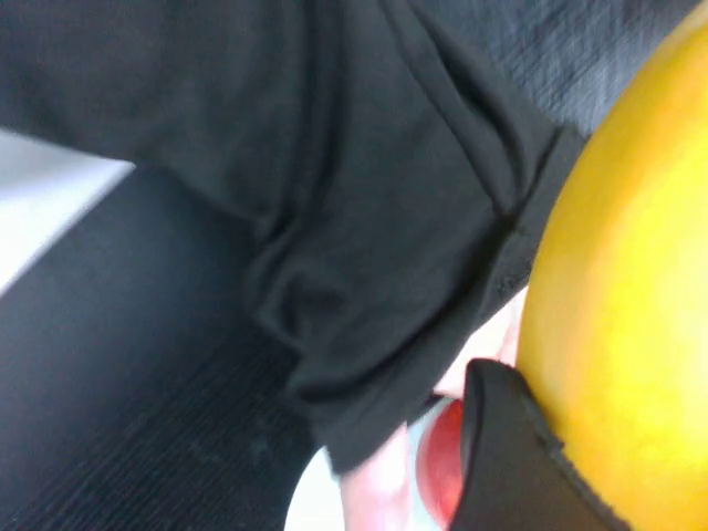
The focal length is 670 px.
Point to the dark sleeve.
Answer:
[366, 221]

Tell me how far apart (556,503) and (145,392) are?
368mm

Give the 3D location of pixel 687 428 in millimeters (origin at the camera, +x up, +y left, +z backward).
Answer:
(-18, -42, -84)

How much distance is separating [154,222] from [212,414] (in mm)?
121

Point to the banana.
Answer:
(632, 278)

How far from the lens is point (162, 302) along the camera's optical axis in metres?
0.407

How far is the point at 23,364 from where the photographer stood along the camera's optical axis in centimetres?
41.3

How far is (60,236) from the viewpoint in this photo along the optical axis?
414 millimetres

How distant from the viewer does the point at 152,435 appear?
0.401 metres

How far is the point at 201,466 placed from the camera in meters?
0.396

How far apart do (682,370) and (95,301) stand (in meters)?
0.381

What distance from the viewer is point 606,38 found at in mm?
387

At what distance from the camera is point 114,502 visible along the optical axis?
400 millimetres

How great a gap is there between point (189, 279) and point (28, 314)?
0.102 metres

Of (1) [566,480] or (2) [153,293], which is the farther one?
(2) [153,293]

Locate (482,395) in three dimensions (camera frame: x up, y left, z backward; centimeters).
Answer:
(-1.7, -1.9, -9.9)

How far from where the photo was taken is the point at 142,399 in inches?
15.88
